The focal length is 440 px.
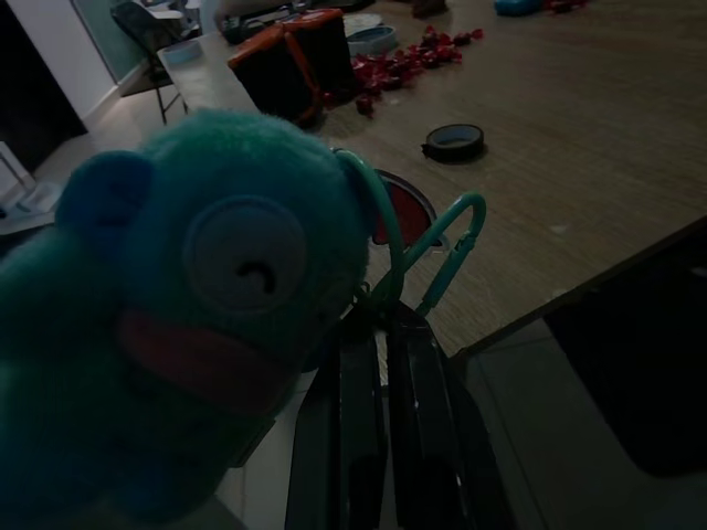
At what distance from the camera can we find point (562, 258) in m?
0.25

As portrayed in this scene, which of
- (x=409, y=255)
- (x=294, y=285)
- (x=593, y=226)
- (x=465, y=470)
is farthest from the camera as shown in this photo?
(x=593, y=226)

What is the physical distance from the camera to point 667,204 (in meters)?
0.26

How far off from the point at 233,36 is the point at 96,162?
1.01 metres

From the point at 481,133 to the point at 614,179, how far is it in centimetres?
11.4

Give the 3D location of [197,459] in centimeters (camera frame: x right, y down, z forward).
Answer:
(-3.5, 4.3, 9.9)

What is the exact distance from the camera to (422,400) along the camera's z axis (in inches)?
2.92

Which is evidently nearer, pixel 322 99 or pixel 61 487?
pixel 61 487

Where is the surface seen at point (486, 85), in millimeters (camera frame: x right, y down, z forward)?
(137, -188, 465)

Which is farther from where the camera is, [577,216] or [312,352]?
[577,216]

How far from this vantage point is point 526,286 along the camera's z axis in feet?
0.78

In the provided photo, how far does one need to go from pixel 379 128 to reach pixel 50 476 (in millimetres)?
398

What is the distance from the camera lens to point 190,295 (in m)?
0.09

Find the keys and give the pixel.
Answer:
(447,281)

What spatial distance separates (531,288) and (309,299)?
0.18 meters

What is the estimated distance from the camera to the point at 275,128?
0.303 feet

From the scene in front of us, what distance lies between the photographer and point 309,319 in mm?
92

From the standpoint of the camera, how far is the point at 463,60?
1.787ft
